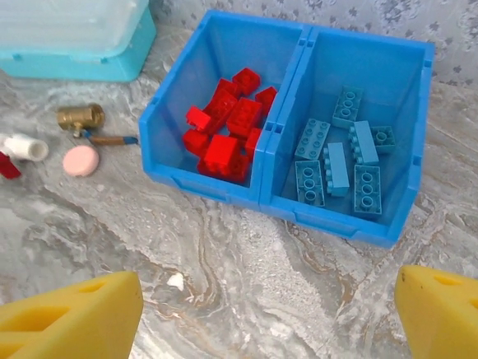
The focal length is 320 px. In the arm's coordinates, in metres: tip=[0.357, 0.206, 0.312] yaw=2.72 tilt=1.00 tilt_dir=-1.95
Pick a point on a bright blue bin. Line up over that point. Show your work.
Bright blue bin: at (284, 202)
Going straight down, the gripper lands at: (287, 339)
Gap right in the picture ≈ 0.004 m
Gap up in the picture ≈ 0.132 m
Picture right, in the arm's axes = (cos(yaw), sin(yaw)) = (cos(2.72), sin(2.72)) = (-0.912, 0.409)
Picture up, in the arm's axes = (-sin(yaw), cos(yaw)) = (-0.409, -0.912)
Move = gap right × picture right + gap up × picture up = 0.004 × (-0.912, 0.409) + 0.132 × (-0.409, -0.912) = (-0.058, -0.119) m
New position = tip + move = (0.357, 0.206) + (-0.058, -0.119) = (0.299, 0.087) m
Length of the move = √((-0.058)² + (-0.119)²) = 0.132 m
Lined up already (within 0.02 m)? 0.132 ≥ 0.02, so no
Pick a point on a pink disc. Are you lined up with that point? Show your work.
Pink disc: at (81, 160)
Going straight down, the gripper lands at: (287, 339)
Gap right in the picture ≈ -0.280 m
Gap up in the picture ≈ 0.227 m
Picture right, in the arm's axes = (cos(yaw), sin(yaw)) = (cos(2.72), sin(2.72)) = (-0.912, 0.409)
Picture up, in the arm's axes = (-sin(yaw), cos(yaw)) = (-0.409, -0.912)
Move = gap right × picture right + gap up × picture up = -0.280 × (-0.912, 0.409) + 0.227 × (-0.409, -0.912) = (0.163, -0.322) m
New position = tip + move = (0.357, 0.206) + (0.163, -0.322) = (0.520, -0.116) m
Length of the move = √(0.163² + (-0.322)²) = 0.361 m
Lined up (within 0.02 m)? 0.361 ≥ 0.02, so no
